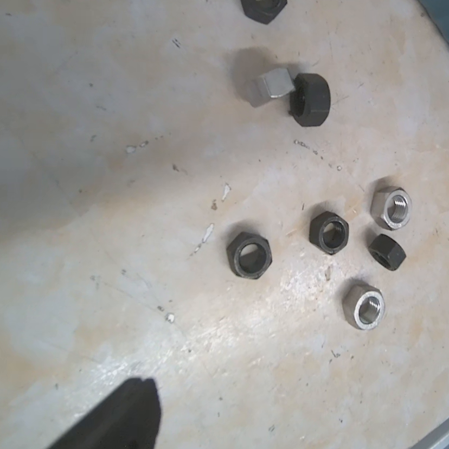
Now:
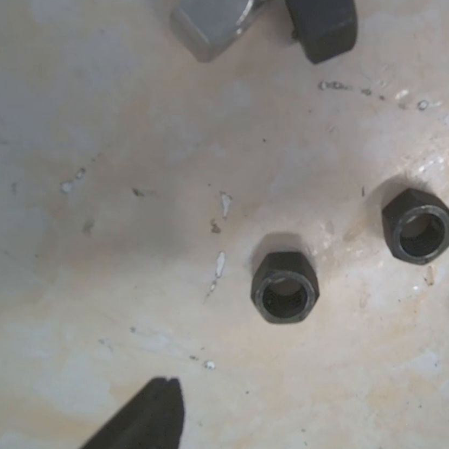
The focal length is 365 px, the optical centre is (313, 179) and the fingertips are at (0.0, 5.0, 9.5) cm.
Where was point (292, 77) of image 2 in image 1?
[282, 132]
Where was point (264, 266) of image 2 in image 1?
[239, 238]
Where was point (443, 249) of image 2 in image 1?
[342, 248]
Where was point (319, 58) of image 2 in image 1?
[305, 124]
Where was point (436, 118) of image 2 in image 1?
[344, 177]
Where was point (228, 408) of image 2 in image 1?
[169, 366]
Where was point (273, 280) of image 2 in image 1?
[248, 242]
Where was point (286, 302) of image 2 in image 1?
[252, 260]
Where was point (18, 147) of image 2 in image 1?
[111, 114]
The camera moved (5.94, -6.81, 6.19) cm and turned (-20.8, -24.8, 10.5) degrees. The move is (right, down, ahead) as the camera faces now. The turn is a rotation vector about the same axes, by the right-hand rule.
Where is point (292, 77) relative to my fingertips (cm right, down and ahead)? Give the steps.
Same point in image 1: (282, 132)
Lens distortion: small
With the camera's turn undone = (282, 132) rotated by (20.8, 24.8, -10.5) degrees = (429, -33)
Disparity in x = 429 - 292 = 137 px
Pixels from centre = 429 - 313 = 116 px
Depth = (focal length * move right - pixels from centre * move ahead) / disparity = (365 * 5.94 - 116 * 6.19) / 137 = (2168.1 - 718.04) / 137 = 1450.06 / 137 = 10.6 cm
Right of the camera ≈ -0.6 cm
Down from the camera ≈ -2.8 cm
Offset = (right, down, depth) - fingertips = (-0.6, -2.8, 10.6) - (0.0, 5.0, 9.5) = (-0.6, -7.8, 1.1) cm
Would closing now pinch that exact spot? no
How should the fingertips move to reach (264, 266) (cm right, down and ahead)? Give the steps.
Same point in image 1: (239, 238)
Lens distortion: small
With the camera's turn undone = (239, 238) rotated by (20.8, 24.8, -10.5) degrees = (400, 100)
Disparity in y = 100 - 266 = -166 px
Pixels from centre = 100 - 179 = -79 px
Depth = (focal length * move down - pixels from centre * move ahead) / disparity = (365 * (-6.81) - (-79) * 6.19) / (-166) = (-2485.65 - (-489.01)) / (-166) = -1996.64 / (-166) = 12.0 cm
Right of the camera ≈ -1.6 cm
Down from the camera ≈ 2.7 cm
Offset = (right, down, depth) - fingertips = (-1.6, 2.7, 12.0) - (0.0, 5.0, 9.5) = (-1.6, -2.3, 2.5) cm
Would closing now pinch that exact spot? no
